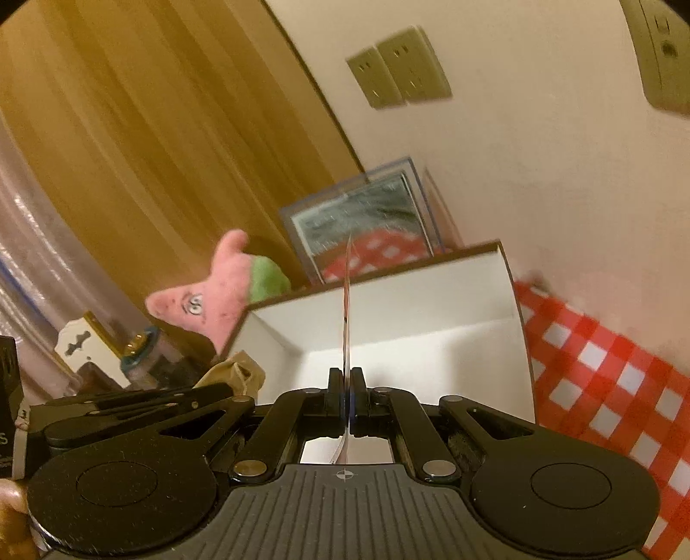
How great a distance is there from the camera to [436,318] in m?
0.372

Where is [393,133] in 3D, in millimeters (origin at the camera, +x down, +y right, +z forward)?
(-243, 76, 429)

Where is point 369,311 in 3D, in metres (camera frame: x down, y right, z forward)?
(0.017, 0.034, 0.387)

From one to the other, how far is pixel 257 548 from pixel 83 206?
58.4cm

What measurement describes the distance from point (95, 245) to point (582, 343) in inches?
28.04

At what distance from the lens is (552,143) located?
0.706 ft

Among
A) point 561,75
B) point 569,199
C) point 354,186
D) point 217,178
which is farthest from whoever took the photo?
point 217,178

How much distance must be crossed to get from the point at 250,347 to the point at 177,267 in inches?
8.69

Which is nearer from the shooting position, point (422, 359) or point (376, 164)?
point (422, 359)

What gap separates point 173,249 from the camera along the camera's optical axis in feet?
1.636

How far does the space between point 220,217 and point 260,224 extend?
7.4 cm

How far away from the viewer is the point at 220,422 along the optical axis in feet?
0.246

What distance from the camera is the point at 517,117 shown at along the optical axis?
0.230 metres

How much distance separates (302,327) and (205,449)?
0.380 m

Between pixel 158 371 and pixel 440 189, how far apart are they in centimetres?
51.3

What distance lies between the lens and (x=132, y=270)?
0.476 meters

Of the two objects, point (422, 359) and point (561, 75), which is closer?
point (561, 75)

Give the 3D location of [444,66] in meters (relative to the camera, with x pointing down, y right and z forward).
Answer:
(-0.236, 0.105, 0.256)

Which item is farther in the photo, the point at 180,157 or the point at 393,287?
the point at 180,157

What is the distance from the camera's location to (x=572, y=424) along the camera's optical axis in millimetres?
225

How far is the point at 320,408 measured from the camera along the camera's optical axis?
0.095 metres

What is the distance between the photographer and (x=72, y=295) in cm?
106.7

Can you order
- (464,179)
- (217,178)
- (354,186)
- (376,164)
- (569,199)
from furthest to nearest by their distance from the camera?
(376,164)
(217,178)
(354,186)
(464,179)
(569,199)
